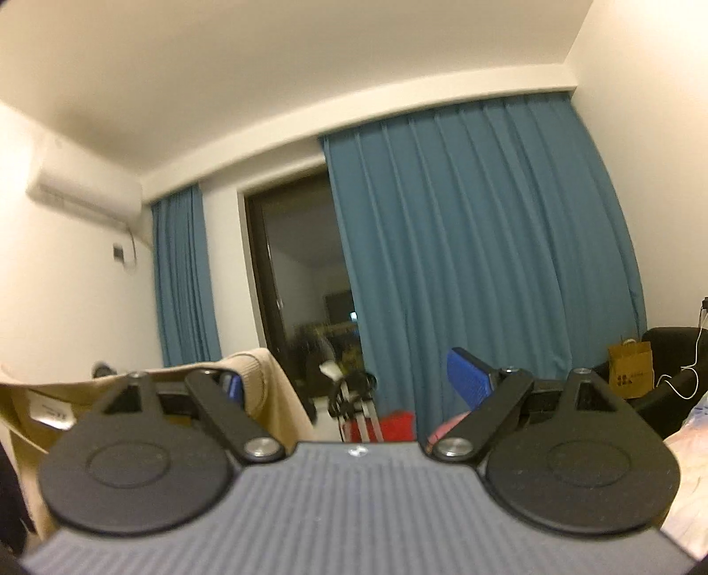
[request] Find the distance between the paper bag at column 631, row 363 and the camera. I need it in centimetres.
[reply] 125.5 cm
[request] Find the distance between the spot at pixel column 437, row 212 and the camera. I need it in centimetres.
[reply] 185.0 cm
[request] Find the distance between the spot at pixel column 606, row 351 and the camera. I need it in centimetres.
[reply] 157.0 cm
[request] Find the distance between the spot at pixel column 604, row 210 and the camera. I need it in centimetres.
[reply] 172.0 cm
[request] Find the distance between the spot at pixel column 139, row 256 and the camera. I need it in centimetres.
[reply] 196.0 cm
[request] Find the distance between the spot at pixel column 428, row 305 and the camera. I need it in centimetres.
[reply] 177.3 cm
